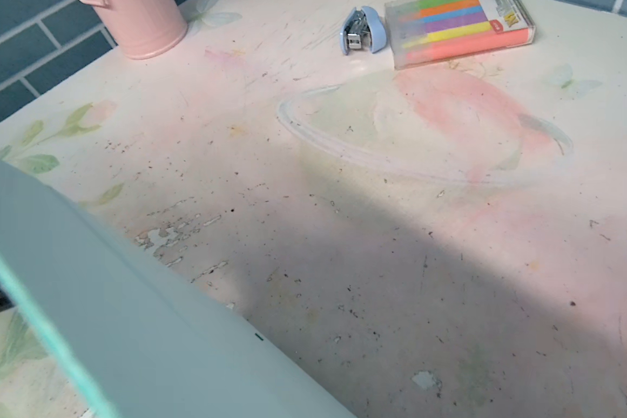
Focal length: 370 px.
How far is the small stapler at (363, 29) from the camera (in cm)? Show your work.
Actual size: about 4.8 cm
Edge pixels: (341, 31), (384, 28)
Size in the image = sqrt((384 - 341)^2 + (31 - 28)^2) = 43 px
Depth = focal length * actual size / size in the image = 370 * 4.8 / 43 = 41.3 cm
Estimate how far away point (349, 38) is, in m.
0.401
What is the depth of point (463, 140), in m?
0.323
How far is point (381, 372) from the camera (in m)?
0.233
